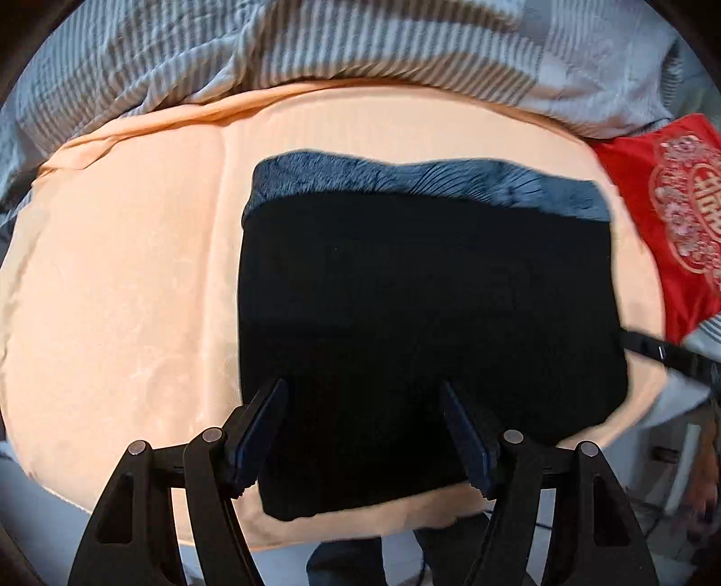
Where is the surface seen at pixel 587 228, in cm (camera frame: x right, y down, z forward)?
(17.2, -5.9, 15.2)

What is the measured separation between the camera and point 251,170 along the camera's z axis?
0.797 feet

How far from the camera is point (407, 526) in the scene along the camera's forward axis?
0.642 feet

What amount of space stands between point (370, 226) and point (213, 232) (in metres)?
0.173

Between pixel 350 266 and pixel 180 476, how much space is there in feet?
0.350

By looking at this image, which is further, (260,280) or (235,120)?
(235,120)

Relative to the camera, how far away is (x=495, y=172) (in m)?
0.148

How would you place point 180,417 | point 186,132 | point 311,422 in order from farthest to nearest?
point 186,132 → point 180,417 → point 311,422

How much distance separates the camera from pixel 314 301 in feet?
0.389

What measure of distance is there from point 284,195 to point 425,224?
0.247 ft

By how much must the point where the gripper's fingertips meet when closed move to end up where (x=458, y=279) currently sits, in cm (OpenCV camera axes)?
(4.9, -4.8, 0.1)

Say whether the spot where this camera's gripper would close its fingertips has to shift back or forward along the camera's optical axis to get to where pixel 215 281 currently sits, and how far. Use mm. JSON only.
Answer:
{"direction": "forward", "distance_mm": 83}

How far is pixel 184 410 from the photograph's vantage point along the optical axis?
18.0cm

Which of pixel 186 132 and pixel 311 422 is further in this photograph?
pixel 186 132

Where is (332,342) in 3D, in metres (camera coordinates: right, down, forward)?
(-0.012, 0.015, 0.116)

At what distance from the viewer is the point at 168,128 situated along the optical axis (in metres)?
0.229

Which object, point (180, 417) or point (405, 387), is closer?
point (405, 387)

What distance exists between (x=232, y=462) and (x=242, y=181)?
10.17 inches

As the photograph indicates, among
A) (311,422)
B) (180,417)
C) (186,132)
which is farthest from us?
(186,132)

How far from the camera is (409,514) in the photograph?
192 millimetres

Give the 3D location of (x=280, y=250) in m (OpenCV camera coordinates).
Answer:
(-0.038, -0.026, 0.125)

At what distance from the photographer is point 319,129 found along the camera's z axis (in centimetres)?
25.5

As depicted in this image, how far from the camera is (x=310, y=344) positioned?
0.376 ft

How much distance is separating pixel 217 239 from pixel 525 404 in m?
0.269

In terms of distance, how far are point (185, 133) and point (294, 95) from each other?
0.459 feet

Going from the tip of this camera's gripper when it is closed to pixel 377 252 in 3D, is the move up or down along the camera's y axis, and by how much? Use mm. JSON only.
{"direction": "up", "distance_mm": 60}

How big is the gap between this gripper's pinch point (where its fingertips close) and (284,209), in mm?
92
